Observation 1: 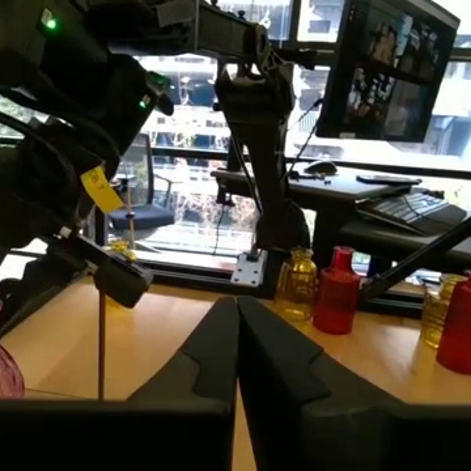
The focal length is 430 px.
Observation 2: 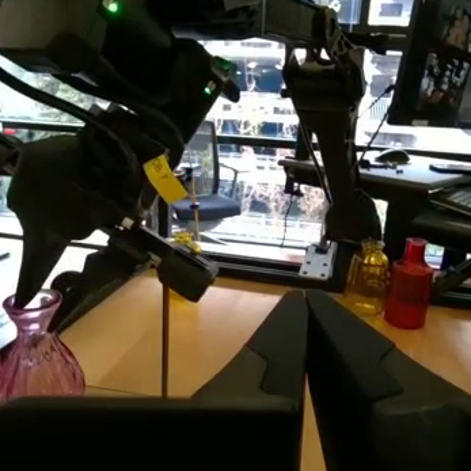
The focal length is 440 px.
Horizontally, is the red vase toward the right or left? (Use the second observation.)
Right
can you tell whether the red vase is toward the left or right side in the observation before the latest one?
Right
